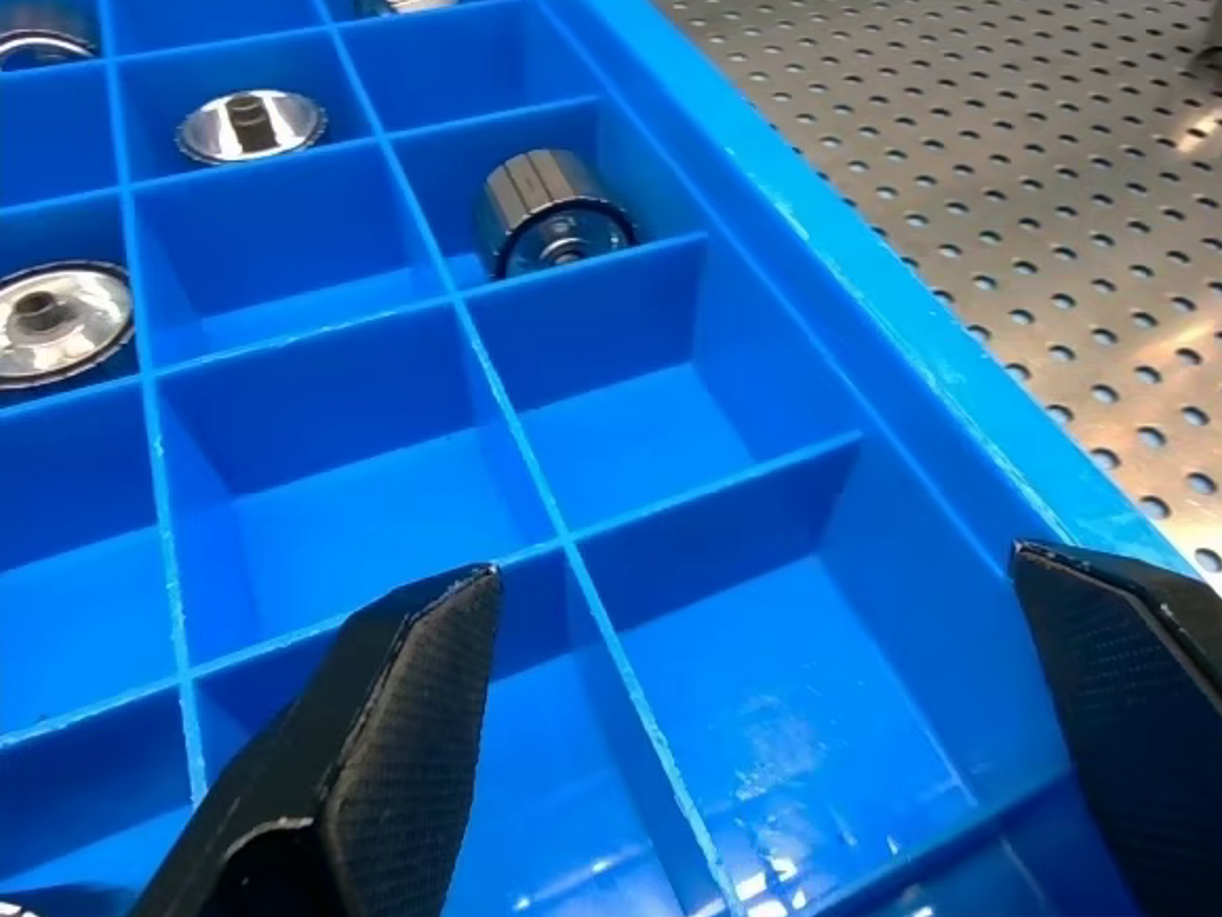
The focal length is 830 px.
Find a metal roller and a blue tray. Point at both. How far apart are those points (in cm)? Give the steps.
Metal roller: at (544, 211), depth ≈ 17.4 cm
Blue tray: at (751, 481), depth ≈ 13.3 cm
Offset in the image plane ≈ 6.9 cm
Depth offset = 17.4 - 13.3 = 4.1 cm
Distance = √(offset in the image plane² + depth offset²) = √(6.9² + 4.1²) = 8.0 cm
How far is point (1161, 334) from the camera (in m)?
0.218
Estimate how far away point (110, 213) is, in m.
0.171
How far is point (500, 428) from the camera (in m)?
0.150
